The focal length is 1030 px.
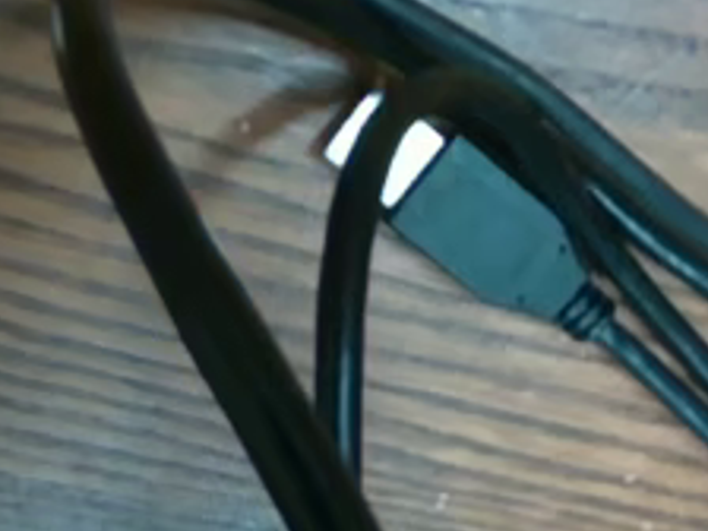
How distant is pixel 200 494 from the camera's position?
0.504ft

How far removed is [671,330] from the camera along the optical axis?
6.26 inches

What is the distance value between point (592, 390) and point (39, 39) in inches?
3.78

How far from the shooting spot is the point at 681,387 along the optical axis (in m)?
0.16

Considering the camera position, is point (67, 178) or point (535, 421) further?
point (535, 421)

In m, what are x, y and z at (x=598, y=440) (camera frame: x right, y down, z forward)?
(0.038, 0.028, 0.163)

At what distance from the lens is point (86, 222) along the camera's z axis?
142 millimetres

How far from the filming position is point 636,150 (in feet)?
0.51

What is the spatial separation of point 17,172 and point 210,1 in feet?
0.12

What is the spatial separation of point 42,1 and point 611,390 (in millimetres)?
101

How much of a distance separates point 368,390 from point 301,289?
0.062ft

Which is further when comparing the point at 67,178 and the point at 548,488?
the point at 548,488

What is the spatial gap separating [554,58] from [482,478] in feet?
0.21

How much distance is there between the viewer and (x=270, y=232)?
0.483 feet

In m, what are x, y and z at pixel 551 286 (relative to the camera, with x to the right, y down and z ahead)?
(0.028, 0.003, 0.151)

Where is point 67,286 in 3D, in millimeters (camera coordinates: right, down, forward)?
(-41, 3, 144)

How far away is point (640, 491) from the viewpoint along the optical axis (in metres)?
0.17

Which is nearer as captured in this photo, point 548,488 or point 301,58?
point 301,58

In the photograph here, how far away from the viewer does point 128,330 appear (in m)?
0.15

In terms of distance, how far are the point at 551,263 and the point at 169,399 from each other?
0.193ft

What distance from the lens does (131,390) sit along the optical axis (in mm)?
148
